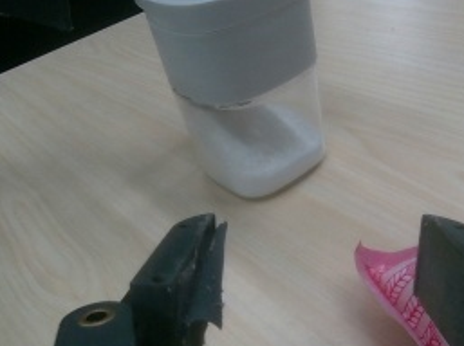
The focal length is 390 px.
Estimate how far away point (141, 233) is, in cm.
24.3
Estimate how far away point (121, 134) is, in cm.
33.5
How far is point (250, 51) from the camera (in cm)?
17.9
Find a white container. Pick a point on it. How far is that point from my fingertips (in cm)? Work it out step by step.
Where the fingertips would meet: at (312, 237), depth ≈ 11.2 cm
White container: at (235, 42), depth ≈ 17.5 cm
Forward = object depth − fingertip depth = 17.5 − 11.2 = 6.3 cm
Right of the fingertips ≈ -2.9 cm
Down from the fingertips ≈ -8.4 cm
Straight-line distance = √(forward² + right² + down²) = √(6.3² + (-2.9)² + (-8.4)²) = 10.9 cm
